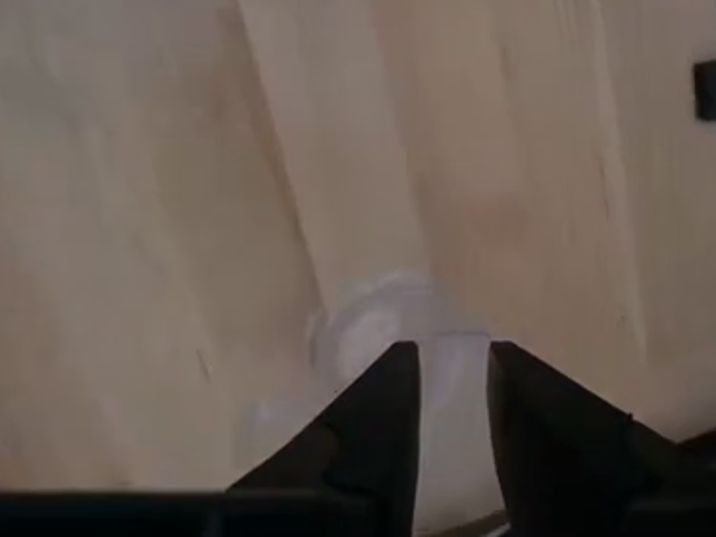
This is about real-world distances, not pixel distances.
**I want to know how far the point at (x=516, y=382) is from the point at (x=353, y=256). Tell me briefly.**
That's roughly 16.1 centimetres.

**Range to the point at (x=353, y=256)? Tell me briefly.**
The depth is 24.3 centimetres.

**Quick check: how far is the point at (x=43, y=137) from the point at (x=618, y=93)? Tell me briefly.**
It's about 21.7 centimetres.

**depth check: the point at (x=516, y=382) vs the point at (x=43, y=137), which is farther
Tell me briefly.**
Farther: the point at (x=43, y=137)

